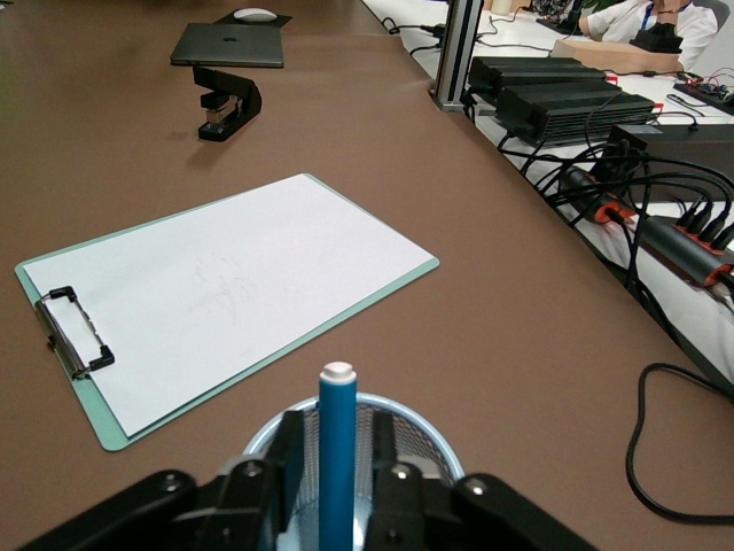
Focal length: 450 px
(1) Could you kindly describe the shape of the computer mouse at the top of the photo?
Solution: The computer mouse is a smooth, rounded oval.
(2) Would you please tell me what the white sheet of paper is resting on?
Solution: The white sheet of paper is on a light green clipboard.
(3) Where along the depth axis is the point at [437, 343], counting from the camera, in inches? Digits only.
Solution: 14
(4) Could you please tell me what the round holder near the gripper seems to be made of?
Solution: Metal mesh
